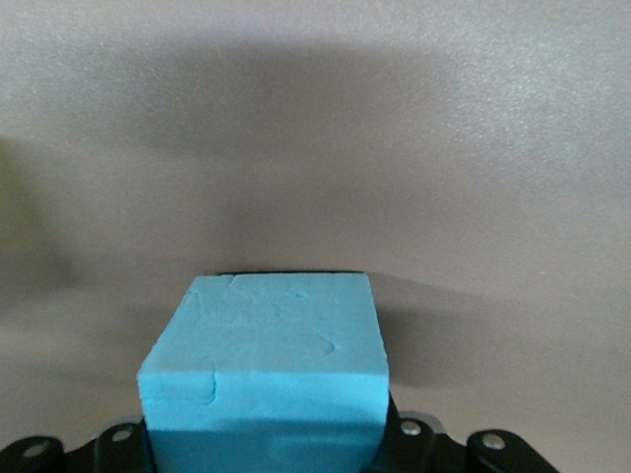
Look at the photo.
Measured point to point, the block at x=267, y=364 and the spot at pixel x=286, y=76 are 3.6 in apart.
The block at x=267, y=364 has a depth from the camera of 4.3 in.
The camera sees the spot at pixel x=142, y=237 at a depth of 6.6 in.
The distance between the lens and the spot at pixel x=427, y=123 is 5.6 in.
